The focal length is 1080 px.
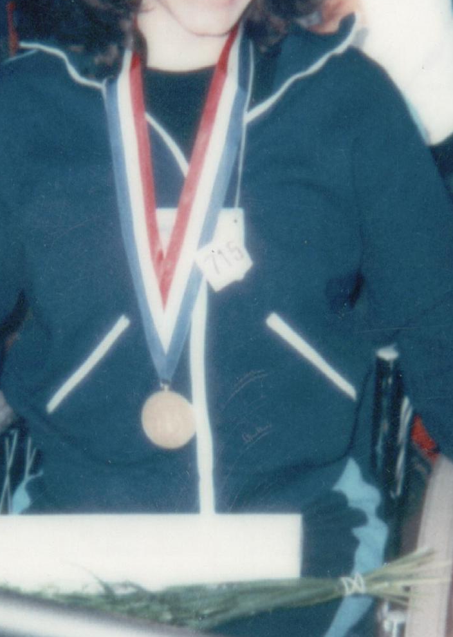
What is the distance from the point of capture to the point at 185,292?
1454mm

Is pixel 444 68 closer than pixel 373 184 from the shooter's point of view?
No

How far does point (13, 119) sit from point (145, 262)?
27 cm

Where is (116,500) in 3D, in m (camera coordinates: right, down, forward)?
(-0.15, 0.25, 1.49)

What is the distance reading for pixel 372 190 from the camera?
4.90 ft

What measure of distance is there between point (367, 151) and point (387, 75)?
0.15 metres

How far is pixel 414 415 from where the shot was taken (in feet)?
6.80

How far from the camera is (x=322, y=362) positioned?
1496 millimetres

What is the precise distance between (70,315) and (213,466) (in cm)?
28

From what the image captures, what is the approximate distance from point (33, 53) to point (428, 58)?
36.2 inches

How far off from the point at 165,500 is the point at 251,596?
0.23 metres

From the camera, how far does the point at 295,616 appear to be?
4.66 feet

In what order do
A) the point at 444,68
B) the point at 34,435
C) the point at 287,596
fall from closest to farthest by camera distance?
1. the point at 287,596
2. the point at 34,435
3. the point at 444,68

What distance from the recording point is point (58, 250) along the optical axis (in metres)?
1.47

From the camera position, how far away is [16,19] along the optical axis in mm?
2453

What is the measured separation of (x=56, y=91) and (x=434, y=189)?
21.7 inches

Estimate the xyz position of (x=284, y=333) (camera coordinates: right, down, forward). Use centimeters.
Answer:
(8, 2, 147)

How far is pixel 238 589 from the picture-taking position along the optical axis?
131 centimetres

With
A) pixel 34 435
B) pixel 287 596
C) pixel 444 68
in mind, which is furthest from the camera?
pixel 444 68

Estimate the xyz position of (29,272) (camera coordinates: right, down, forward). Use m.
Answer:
(-0.28, -0.07, 1.51)

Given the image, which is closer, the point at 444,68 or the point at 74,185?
the point at 74,185

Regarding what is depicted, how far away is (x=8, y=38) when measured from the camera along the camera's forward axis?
96.8 inches
